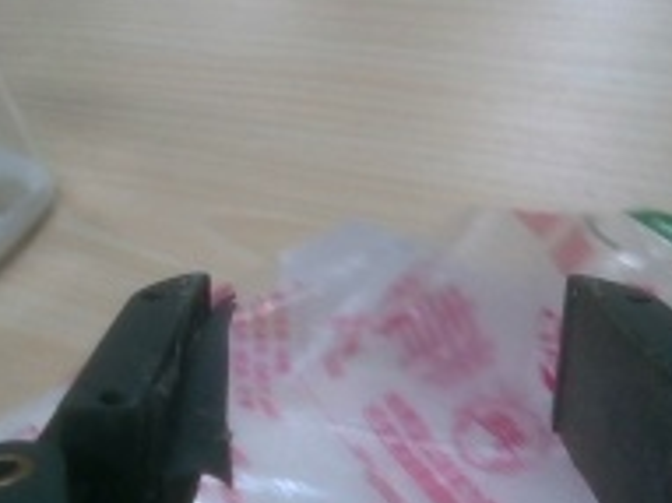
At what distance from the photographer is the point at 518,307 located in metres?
0.166

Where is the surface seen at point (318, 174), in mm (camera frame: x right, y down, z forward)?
(-7, -28, 283)

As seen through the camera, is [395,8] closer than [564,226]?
No

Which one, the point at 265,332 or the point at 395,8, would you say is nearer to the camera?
the point at 265,332

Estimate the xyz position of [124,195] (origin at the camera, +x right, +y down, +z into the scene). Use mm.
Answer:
(-79, -21, 287)

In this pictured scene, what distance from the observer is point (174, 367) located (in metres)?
0.078

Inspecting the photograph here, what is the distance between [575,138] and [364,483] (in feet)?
0.570

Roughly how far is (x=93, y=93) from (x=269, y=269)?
0.491ft

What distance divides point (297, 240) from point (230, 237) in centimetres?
2.4

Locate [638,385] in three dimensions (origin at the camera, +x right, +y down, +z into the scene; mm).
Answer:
(33, 15, 84)

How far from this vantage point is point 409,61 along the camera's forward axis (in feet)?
1.092

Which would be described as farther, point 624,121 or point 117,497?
point 624,121

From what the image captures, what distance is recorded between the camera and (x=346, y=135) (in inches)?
11.75

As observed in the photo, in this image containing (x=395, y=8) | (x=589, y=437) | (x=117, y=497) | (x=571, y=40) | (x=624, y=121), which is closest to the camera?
(x=117, y=497)

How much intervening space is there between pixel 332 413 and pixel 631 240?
0.076m

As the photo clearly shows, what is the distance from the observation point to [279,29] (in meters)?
0.367

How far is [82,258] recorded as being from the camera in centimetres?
26.4

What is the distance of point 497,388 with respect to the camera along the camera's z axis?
16.4 centimetres

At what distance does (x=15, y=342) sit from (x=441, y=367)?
144mm

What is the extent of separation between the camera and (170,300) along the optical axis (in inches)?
3.57

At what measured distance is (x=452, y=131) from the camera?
0.293 m

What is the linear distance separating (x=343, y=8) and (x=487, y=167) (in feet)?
0.465

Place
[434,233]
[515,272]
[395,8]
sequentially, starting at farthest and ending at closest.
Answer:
[395,8] > [434,233] > [515,272]
